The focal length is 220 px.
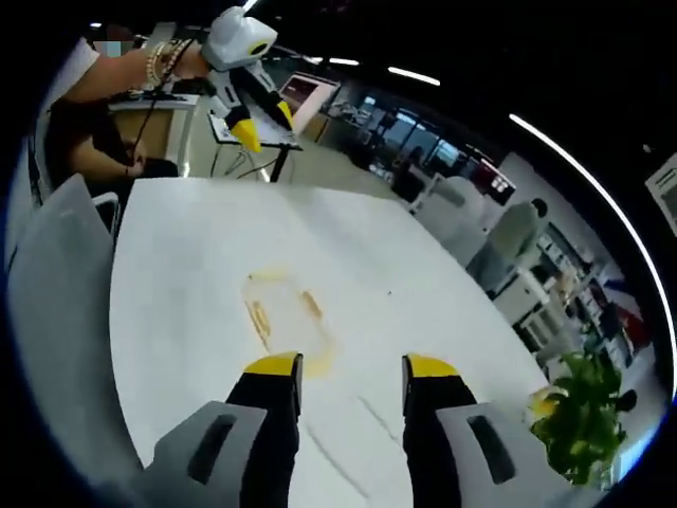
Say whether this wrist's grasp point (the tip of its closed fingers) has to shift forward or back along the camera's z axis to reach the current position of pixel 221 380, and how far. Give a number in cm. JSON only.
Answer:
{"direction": "forward", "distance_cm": 10.7}

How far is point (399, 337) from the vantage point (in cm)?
45.9

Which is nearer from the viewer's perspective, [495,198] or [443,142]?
[495,198]

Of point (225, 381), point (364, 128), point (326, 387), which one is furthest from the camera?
point (364, 128)

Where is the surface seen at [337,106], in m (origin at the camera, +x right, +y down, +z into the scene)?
(-0.243, -3.946, 4.873)

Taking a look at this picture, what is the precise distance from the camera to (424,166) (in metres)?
4.745

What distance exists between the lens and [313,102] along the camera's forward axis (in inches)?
23.99

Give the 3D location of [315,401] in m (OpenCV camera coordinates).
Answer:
(-0.046, 0.212, 0.278)

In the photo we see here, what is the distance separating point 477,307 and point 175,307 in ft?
3.073

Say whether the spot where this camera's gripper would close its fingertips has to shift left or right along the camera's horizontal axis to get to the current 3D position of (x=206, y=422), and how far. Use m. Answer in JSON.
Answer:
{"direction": "left", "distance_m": 0.054}

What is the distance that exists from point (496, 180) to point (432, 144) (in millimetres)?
2533

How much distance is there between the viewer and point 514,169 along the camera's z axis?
386.0 centimetres

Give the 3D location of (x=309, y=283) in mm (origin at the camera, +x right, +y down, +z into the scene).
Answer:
(-78, 52, 454)

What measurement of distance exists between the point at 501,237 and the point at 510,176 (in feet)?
11.122

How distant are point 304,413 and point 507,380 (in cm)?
65.9

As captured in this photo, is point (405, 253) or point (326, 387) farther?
point (405, 253)

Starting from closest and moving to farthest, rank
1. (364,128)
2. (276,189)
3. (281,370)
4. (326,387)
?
1. (281,370)
2. (326,387)
3. (276,189)
4. (364,128)

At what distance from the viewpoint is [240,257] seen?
41.3 centimetres

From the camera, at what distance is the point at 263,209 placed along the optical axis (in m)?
0.571

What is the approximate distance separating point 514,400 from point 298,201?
0.969m

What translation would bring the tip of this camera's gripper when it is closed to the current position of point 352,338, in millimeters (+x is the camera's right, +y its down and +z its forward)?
(-1, 96, 274)

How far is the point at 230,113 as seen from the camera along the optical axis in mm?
200

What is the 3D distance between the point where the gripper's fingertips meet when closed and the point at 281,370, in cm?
5.8

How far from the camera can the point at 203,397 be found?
0.665 ft

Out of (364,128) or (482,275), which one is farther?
(364,128)

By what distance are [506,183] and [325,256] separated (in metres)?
3.295

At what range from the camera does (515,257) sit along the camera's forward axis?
6.206 feet
